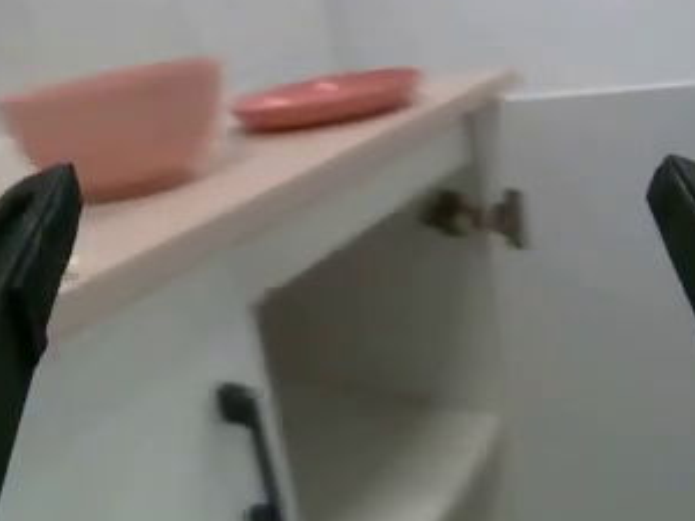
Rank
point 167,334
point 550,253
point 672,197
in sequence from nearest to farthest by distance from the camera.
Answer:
point 672,197 → point 167,334 → point 550,253

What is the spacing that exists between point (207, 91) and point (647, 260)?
0.461 m

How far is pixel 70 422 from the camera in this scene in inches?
13.81

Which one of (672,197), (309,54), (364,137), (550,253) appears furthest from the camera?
(309,54)

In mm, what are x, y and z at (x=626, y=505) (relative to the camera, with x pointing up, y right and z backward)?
(-263, 299, -828)

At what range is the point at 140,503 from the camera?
1.274 feet

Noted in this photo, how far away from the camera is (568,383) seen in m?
0.806

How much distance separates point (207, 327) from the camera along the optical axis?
0.425 meters

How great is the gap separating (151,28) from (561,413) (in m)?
0.812

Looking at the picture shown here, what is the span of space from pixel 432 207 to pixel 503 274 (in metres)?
0.102

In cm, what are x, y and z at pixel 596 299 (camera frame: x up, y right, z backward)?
(-3.9, 24.7, -76.3)

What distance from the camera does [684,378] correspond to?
0.756 m

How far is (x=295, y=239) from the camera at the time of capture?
490 mm

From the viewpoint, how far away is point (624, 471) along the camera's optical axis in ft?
2.675

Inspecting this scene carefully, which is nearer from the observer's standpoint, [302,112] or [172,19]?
[302,112]

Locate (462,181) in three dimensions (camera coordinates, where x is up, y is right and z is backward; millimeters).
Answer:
(81, 116, -773)

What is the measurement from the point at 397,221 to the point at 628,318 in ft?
0.831

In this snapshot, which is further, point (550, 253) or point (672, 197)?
point (550, 253)

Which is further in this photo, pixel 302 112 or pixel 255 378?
pixel 302 112

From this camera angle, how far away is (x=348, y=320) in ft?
2.984

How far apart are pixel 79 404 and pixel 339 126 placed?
33.3cm

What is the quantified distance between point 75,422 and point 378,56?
1.282m

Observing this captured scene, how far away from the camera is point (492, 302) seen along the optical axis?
808mm
